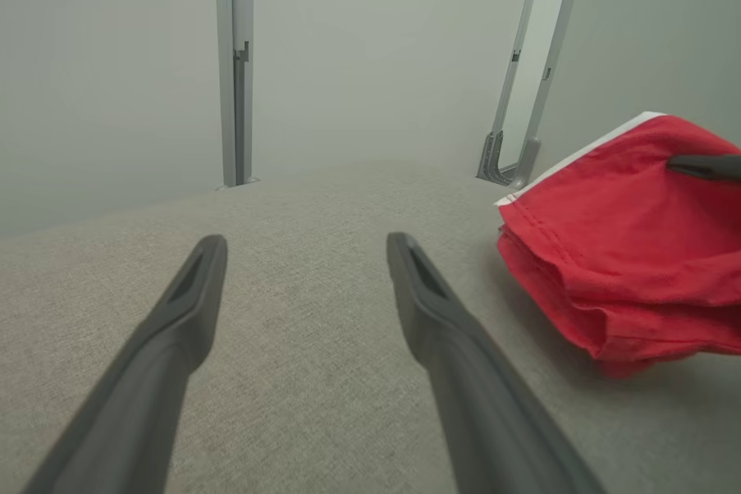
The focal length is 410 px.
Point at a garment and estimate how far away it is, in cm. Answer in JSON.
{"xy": [625, 264], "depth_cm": 23.2}
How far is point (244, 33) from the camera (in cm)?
70.4
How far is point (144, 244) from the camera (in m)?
0.318
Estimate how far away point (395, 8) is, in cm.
89.6
